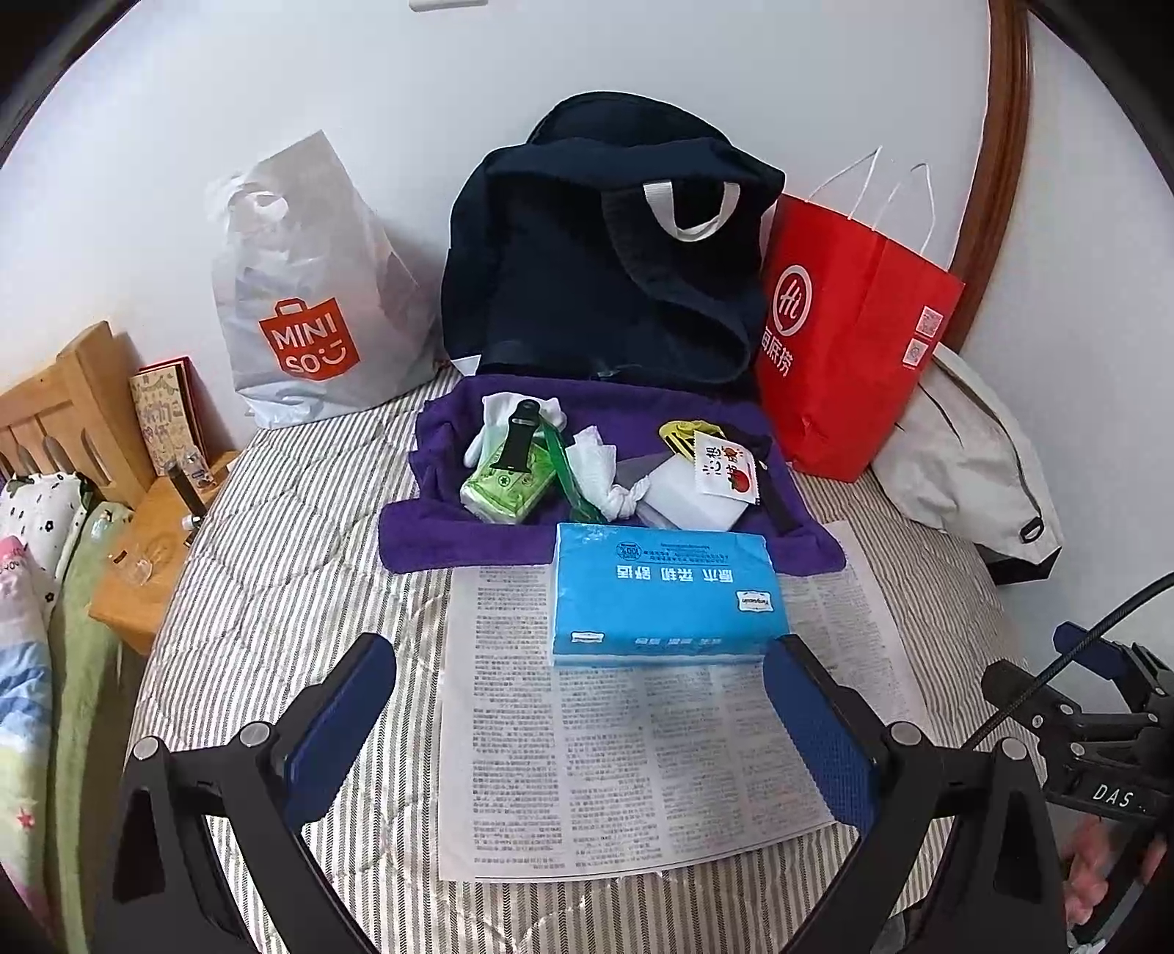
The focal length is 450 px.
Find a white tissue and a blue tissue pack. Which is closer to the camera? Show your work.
White tissue: pixel (593, 459), depth ≈ 36.8 cm
Blue tissue pack: pixel (637, 594), depth ≈ 27.4 cm
Compare the depths: 27.4 < 36.8
Closer to the camera: blue tissue pack
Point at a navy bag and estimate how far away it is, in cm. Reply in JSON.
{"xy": [625, 240], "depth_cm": 37.8}
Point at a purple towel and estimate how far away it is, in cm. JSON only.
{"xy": [430, 531], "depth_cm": 32.3}
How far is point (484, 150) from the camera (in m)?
0.395
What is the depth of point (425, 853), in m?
0.196
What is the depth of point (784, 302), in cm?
43.8
